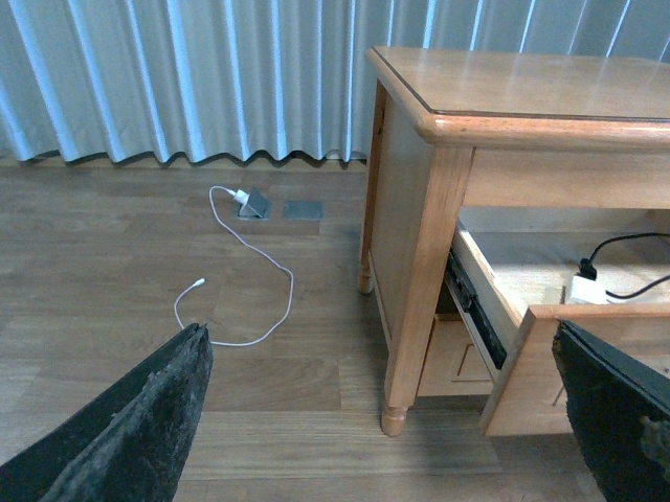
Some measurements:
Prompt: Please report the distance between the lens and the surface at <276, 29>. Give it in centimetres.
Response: ~134.7cm

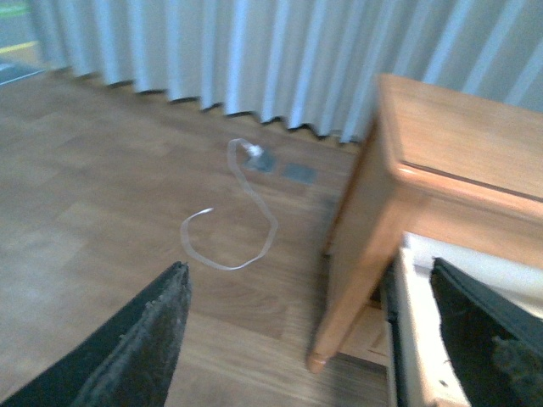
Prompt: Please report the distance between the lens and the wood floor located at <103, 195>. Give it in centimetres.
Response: ~106.5cm

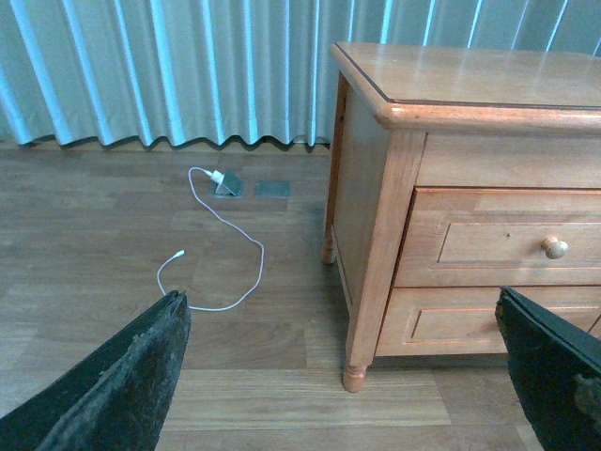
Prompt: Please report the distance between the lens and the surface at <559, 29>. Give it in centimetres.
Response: ~133.9cm

